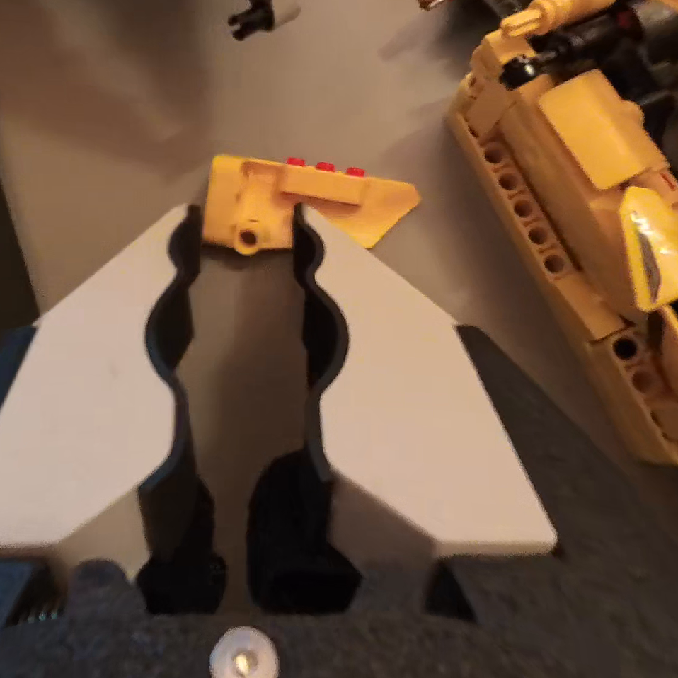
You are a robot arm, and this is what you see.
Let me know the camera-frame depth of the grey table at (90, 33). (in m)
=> 0.152 meters
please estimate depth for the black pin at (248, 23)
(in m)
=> 0.109 meters
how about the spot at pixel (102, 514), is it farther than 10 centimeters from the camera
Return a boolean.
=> false
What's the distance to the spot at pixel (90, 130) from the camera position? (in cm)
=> 14.9 centimeters
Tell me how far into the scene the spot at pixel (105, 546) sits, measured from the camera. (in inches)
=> 2.6 inches
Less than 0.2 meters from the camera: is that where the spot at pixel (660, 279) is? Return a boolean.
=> true
